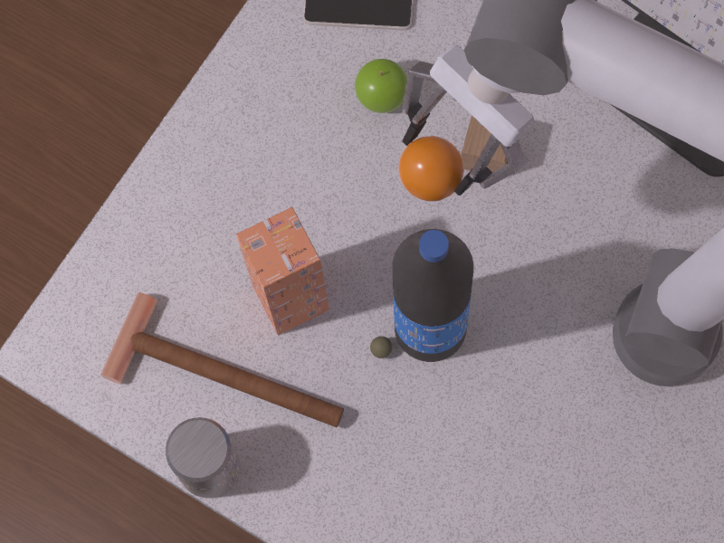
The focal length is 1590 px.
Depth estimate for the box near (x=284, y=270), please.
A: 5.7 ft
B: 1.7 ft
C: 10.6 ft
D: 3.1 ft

A

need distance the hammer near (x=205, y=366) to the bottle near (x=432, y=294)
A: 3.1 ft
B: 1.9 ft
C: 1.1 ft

C

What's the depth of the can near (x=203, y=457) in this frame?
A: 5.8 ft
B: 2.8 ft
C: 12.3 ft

A

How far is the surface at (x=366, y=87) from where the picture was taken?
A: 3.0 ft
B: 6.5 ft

B

